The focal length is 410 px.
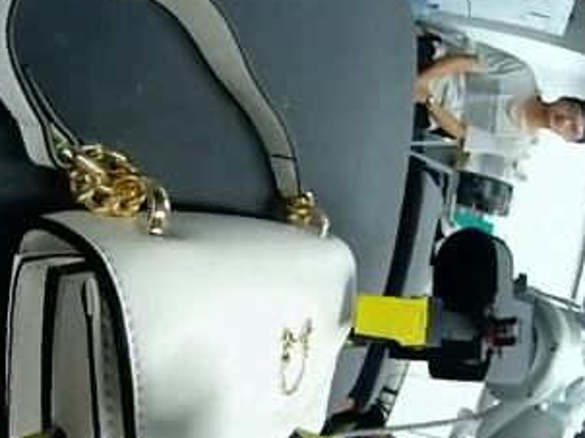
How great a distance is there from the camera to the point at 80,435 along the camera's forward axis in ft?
0.26

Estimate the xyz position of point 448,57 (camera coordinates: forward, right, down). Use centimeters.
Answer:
(152.9, 67.7, -67.4)

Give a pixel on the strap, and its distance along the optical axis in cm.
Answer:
(184,2), 14.1 cm

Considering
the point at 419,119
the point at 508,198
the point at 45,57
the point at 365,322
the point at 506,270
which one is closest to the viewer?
the point at 45,57

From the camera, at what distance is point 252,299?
136mm

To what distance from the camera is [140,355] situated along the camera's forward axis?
8.3cm

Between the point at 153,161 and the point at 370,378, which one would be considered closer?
the point at 153,161

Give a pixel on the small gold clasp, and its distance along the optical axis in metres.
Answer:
(297,351), 0.172 metres

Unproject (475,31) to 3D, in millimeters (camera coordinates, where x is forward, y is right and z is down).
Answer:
(3916, 2148, -2098)

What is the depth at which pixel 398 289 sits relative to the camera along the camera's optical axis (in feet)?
3.61

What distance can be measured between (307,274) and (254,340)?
0.179 feet

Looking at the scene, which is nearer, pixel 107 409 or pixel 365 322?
pixel 107 409

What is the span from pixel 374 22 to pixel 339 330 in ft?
1.15

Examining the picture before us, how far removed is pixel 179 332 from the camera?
0.10 m

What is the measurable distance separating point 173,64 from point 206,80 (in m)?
0.02

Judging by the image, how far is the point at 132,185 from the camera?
11.1 cm

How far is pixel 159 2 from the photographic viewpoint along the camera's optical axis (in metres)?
0.14

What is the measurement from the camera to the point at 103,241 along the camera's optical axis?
3.50 inches

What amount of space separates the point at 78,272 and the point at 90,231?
1.1 centimetres
